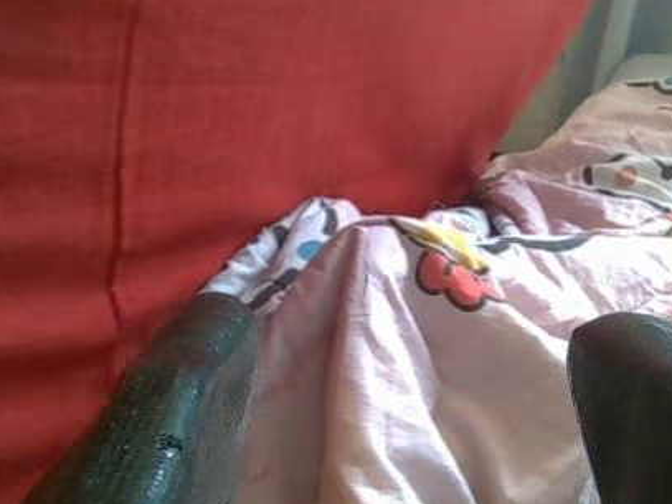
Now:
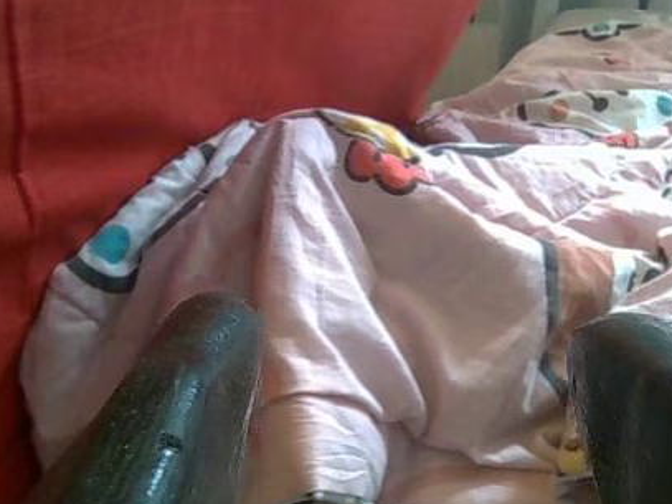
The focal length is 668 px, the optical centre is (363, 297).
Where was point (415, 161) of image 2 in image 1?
[484, 271]
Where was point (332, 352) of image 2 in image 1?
[397, 481]
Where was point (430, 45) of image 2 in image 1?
[499, 111]
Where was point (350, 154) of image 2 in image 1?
[422, 265]
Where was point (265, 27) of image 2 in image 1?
[343, 121]
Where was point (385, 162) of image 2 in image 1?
[455, 277]
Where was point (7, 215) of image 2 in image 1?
[98, 324]
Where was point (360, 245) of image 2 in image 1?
[427, 359]
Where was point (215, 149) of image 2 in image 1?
[288, 232]
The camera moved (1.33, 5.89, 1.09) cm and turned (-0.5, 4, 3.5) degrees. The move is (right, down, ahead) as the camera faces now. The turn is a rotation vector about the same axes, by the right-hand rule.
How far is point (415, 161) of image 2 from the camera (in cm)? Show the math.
Same point in image 1: (484, 271)
Lens distortion: small
With the camera's turn undone = (484, 271) rotated by (0.5, -4, -3.5) degrees = (434, 260)
Disparity in y = 260 - 161 = 99 px
Pixels from centre = 260 - 297 = -37 px
Depth = (focal length × move down - pixels from centre × move ahead) / disparity = (668 × 5.89 - (-37) × 1.09) / 99 = (3934.52 - (-40.33)) / 99 = 3974.85 / 99 = 40.1 cm
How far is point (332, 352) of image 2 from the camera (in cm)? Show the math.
Same point in image 1: (397, 481)
Lens distortion: small
With the camera's turn undone = (397, 481) rotated by (0.5, -4, -3.5) degrees = (361, 473)
Disparity in y = 473 - 352 = 121 px
Pixels from centre = 473 - 297 = 176 px
Depth = (focal length × move down - pixels from centre × move ahead) / disparity = (668 × 5.89 - 176 × 1.09) / 121 = (3934.52 - 191.84) / 121 = 3742.68 / 121 = 30.9 cm
